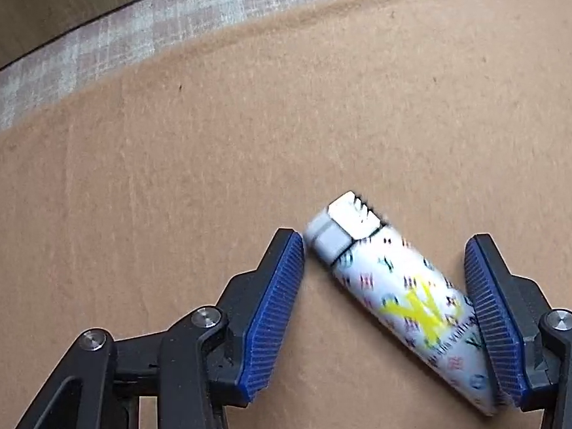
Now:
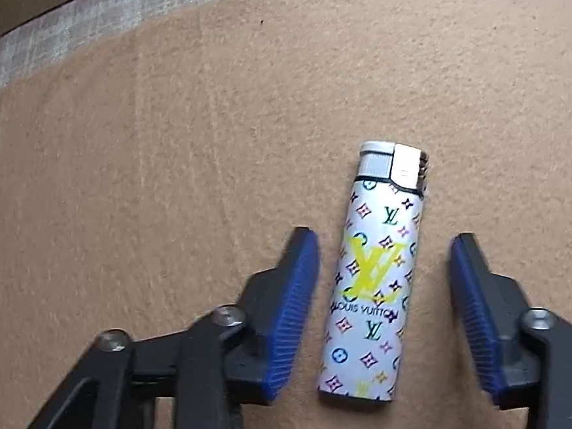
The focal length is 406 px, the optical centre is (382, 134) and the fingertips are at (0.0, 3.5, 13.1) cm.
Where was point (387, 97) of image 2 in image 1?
[300, 176]
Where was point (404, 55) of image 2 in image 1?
[324, 122]
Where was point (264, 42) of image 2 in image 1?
[181, 112]
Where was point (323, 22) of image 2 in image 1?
[240, 86]
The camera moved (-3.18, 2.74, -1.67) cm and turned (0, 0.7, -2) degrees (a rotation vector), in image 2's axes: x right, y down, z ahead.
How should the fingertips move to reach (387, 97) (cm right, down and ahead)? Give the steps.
Match in image 1: (300, 176)
Lens distortion: small
Without the rotation = (300, 176) rotated by (0, -0.7, 2) degrees = (293, 173)
Disparity in x = 293 - 387 = -94 px
Pixels from centre = 293 - 382 = -89 px
Depth = (focal length * move right - pixels from centre * move ahead) / disparity = (406 * (-3.18) - (-89) * (-1.67)) / (-94) = (-1291.08 - 148.63) / (-94) = -1439.71 / (-94) = 15.3 cm
Right of the camera = (x - centre x) * depth / focal length = (387 - 382) * 15.3 / 406 = 0.2 cm
Down from the camera = (y - centre y) * depth / focal length = (97 - 134) * 15.3 / 406 = -1.4 cm
Offset = (right, down, depth) - fingertips = (0.2, -1.4, 15.3) - (0.0, 3.5, 13.1) = (0.2, -4.9, 2.2) cm
Between the fingers? no
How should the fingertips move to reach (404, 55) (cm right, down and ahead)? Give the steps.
Match in image 1: (324, 122)
Lens distortion: small
Without the rotation = (324, 122) rotated by (0, -0.7, 2) degrees = (319, 120)
Disparity in x = 319 - 404 = -85 px
Pixels from centre = 319 - 382 = -63 px
Depth = (focal length * move right - pixels from centre * move ahead) / disparity = (406 * (-3.18) - (-63) * (-1.67)) / (-85) = (-1291.08 - 105.21) / (-85) = -1396.29 / (-85) = 16.4 cm
Right of the camera = (x - centre x) * depth / focal length = (404 - 382) * 16.4 / 406 = 0.9 cm
Down from the camera = (y - centre y) * depth / focal length = (55 - 134) * 16.4 / 406 = -3.2 cm
Offset = (right, down, depth) - fingertips = (0.9, -3.2, 16.4) - (0.0, 3.5, 13.1) = (0.9, -6.7, 3.3) cm
Between the fingers? no
